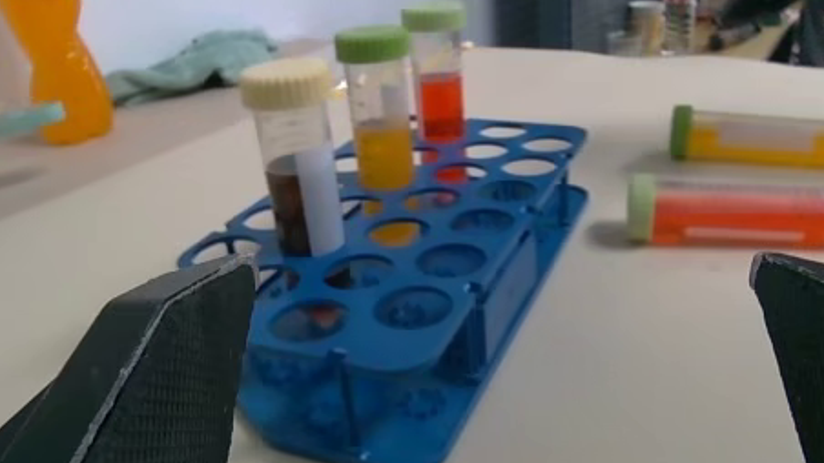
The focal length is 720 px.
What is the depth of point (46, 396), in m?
0.065
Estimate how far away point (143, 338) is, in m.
0.070
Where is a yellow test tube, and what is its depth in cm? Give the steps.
Pixel: (742, 139)
Endpoints: (766, 165), (769, 118)
Size in pixels = sqrt((769 - 766)^2 + (165 - 118)^2) = 47 px
Actual size: about 3.0 cm
Depth = focal length * actual size / size in pixels = 720 * 3.0 / 47 = 46.0 cm
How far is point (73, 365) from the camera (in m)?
0.068
